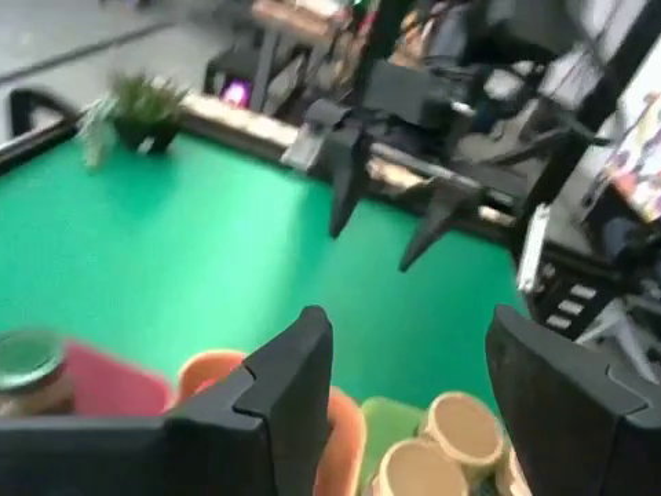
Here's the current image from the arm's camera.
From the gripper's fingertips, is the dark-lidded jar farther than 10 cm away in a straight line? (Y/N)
Y
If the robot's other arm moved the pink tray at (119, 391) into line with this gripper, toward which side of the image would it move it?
right
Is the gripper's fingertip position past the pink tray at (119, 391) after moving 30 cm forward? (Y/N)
Y
